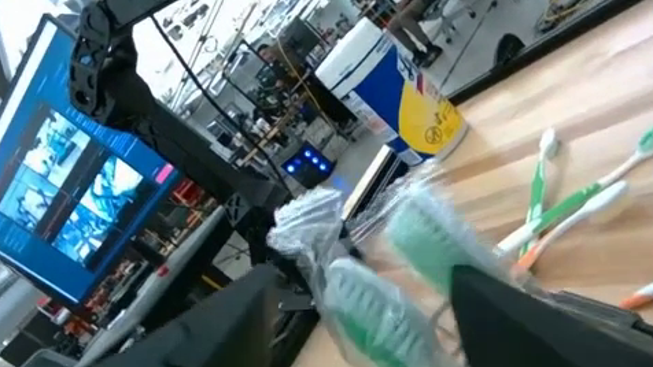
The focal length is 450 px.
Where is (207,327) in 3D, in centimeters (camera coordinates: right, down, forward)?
(-1.9, 2.4, 7.1)

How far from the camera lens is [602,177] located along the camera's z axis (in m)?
0.356

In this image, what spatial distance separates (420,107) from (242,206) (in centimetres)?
27.6

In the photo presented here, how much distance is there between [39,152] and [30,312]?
15.229 feet

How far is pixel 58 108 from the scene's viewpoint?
1012 mm

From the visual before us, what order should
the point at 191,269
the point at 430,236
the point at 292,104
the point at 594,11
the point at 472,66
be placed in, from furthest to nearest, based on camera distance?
the point at 292,104 → the point at 472,66 → the point at 191,269 → the point at 594,11 → the point at 430,236

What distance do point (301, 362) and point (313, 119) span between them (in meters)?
5.696

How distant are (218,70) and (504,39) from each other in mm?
5092

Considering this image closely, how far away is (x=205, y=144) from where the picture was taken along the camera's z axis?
57.5 cm

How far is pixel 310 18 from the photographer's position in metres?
5.422

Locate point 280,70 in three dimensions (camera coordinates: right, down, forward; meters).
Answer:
(-0.561, -1.373, 5.494)

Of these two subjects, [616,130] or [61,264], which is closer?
[616,130]

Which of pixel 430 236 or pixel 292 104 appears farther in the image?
pixel 292 104

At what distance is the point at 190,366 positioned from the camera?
5.9 centimetres

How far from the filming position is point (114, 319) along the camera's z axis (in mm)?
1272

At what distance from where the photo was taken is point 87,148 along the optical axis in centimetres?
105.3

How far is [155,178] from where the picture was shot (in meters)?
1.072

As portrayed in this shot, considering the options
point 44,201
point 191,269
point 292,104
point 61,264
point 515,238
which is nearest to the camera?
point 515,238

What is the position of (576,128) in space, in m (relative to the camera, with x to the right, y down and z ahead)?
(0.245, -0.054, 0.437)

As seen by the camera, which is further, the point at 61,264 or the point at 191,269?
the point at 61,264

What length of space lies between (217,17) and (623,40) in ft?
17.509

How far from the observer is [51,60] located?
3.159ft

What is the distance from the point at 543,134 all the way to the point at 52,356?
8.220ft
